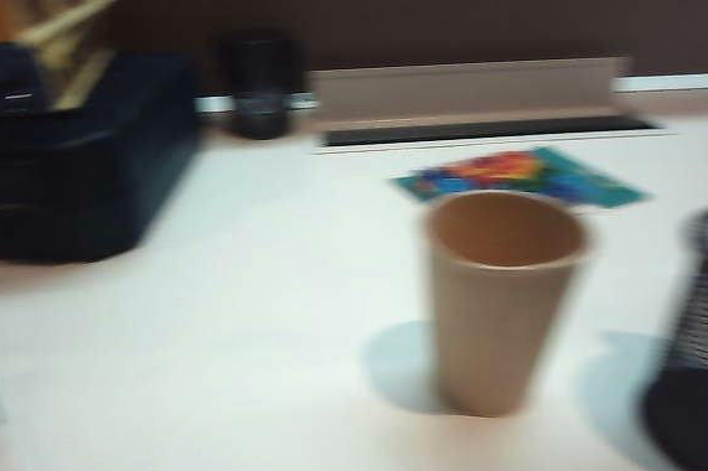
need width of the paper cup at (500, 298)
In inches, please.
2.2 in
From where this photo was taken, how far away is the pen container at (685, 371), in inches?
9.6 in
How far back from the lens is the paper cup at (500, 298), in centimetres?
23.0 cm
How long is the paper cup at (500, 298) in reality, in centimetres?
10.5 cm
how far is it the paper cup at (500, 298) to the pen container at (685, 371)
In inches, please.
3.6 in
